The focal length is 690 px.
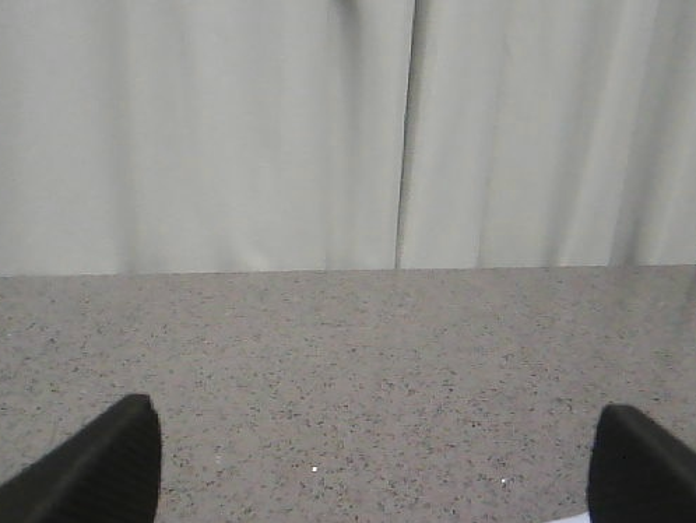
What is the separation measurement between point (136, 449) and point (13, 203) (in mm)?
522

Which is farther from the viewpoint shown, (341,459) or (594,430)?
(594,430)

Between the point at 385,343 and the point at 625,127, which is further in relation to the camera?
the point at 625,127

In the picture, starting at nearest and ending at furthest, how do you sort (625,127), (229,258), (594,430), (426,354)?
(594,430) → (426,354) → (229,258) → (625,127)

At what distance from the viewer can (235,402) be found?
450 millimetres

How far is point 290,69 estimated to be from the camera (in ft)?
1.918

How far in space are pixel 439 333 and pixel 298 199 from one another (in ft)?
0.591

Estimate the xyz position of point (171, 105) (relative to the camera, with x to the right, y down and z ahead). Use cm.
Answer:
(-15.0, -13.3, 59.6)

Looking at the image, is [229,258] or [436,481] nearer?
[436,481]

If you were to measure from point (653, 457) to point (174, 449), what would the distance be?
347mm

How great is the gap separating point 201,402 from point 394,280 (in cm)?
26.3

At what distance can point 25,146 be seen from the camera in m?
0.548

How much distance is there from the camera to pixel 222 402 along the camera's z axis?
449 millimetres

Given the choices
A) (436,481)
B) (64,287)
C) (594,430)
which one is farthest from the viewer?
(64,287)

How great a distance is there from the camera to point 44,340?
498mm

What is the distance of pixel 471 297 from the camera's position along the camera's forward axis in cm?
64.3

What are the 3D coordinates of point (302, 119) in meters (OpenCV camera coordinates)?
(-0.040, -0.124, 0.604)

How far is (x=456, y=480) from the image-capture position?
1.306 ft

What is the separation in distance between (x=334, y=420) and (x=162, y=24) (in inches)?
13.92

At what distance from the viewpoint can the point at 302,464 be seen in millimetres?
398

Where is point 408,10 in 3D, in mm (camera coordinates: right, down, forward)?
(53, -219, 598)

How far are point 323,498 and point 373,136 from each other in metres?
0.356

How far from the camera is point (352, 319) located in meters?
0.575
